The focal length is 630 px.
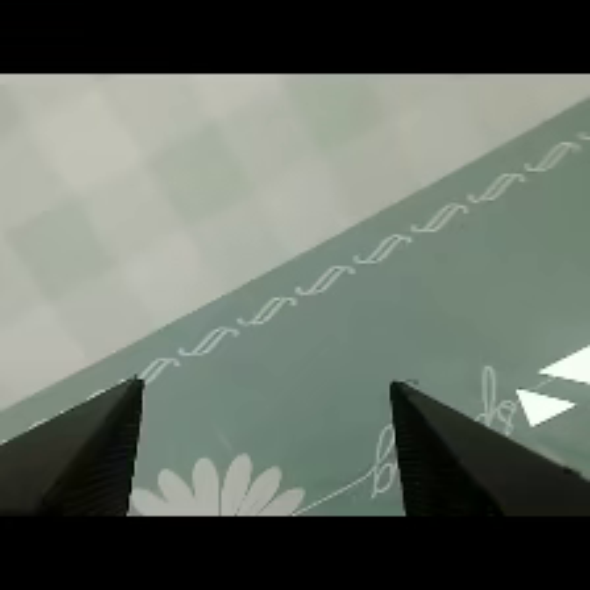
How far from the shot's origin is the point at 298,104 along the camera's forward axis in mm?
310

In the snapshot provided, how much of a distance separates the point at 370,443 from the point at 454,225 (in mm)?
129

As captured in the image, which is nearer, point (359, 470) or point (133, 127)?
point (133, 127)

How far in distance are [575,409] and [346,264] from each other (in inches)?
6.53

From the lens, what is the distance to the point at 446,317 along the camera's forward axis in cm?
34.7

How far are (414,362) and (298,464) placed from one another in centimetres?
8.6

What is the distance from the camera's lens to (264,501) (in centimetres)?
35.3

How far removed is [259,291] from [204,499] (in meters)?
0.120

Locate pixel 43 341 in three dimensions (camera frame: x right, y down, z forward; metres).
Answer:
(-0.115, 0.018, 0.315)

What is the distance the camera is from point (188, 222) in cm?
31.3

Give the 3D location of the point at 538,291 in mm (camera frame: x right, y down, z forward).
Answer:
(147, -8, 352)

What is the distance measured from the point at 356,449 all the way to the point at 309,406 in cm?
3.8

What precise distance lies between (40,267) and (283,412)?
0.477 ft

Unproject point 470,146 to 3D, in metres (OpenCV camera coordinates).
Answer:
(0.102, -0.083, 0.330)

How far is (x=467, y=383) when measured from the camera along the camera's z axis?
0.357m

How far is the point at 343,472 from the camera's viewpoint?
0.356 metres

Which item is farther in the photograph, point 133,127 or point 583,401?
point 583,401

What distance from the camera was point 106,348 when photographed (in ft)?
1.053

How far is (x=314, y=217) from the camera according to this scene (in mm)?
324

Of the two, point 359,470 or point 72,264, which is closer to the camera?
point 72,264

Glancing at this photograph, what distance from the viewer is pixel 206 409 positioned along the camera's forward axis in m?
0.337
